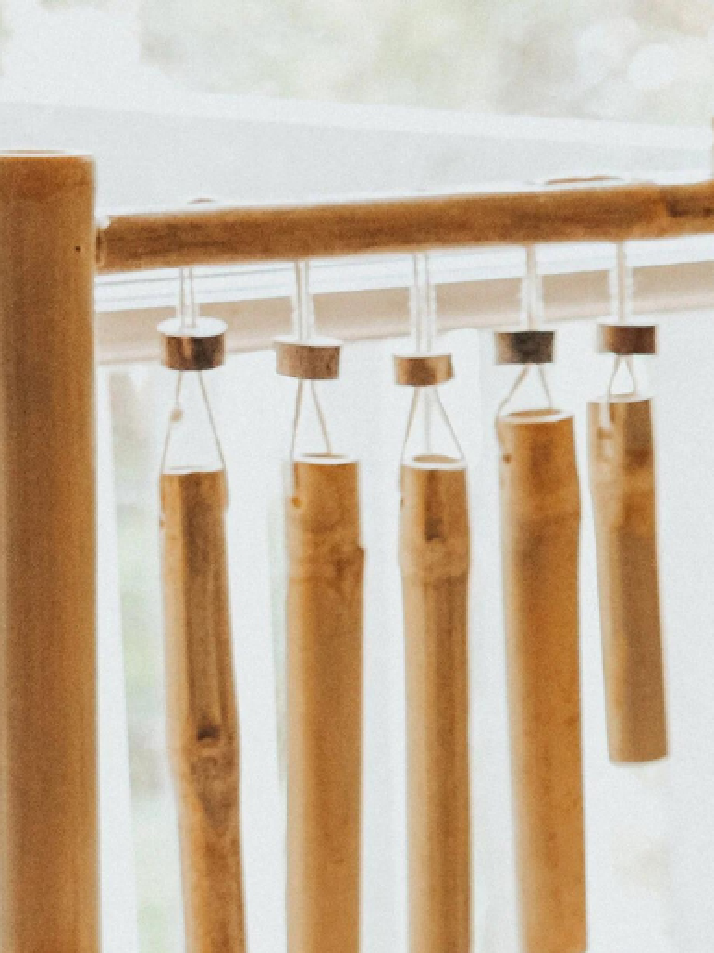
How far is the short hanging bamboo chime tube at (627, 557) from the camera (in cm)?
158.9
